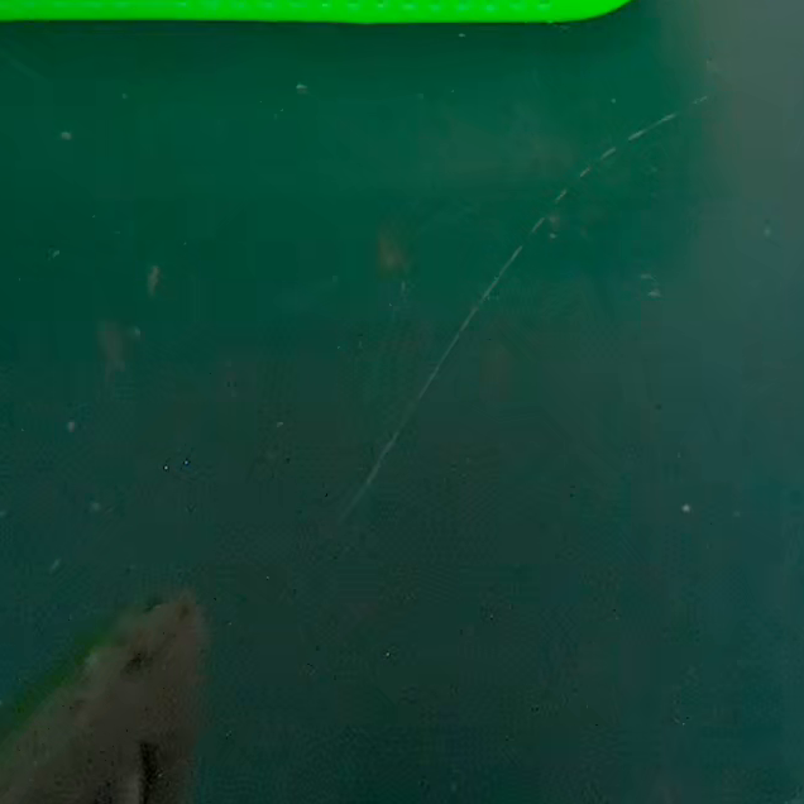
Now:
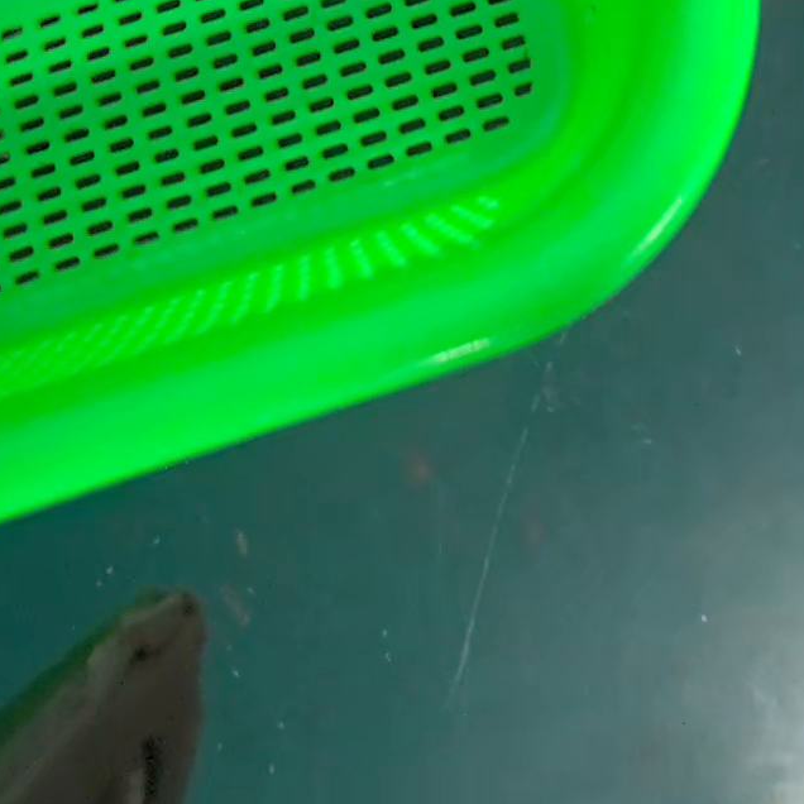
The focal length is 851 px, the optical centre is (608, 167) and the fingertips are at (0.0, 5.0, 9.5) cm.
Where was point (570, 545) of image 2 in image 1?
[537, 380]
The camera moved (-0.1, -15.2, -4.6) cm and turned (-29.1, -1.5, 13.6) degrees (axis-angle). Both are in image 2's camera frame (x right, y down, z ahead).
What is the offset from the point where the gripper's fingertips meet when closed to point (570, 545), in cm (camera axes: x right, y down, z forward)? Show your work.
Same point in image 1: (537, 380)
Lens distortion: small
Corrected for the turn = (537, 380) rotated by (29.1, 1.5, -13.6) degrees = (560, -49)
Parallax in y = -49 - 545 = -594 px
Pixels from centre = -49 - 167 = -216 px
Depth = (focal length × move down - pixels from centre × move ahead) / parallax = (851 × (-15.2) - (-216) × (-4.6)) / (-594) = (-12935.2 - 993.6) / (-594) = -13928.8 / (-594) = 23.4 cm
Right of the camera ≈ -1.0 cm
Down from the camera ≈ 9.7 cm
Offset = (right, down, depth) - fingertips = (-1.0, 9.7, 23.4) - (0.0, 5.0, 9.5) = (-1.0, 4.7, 13.9) cm
If I closed now, would that point be between the fingertips? no
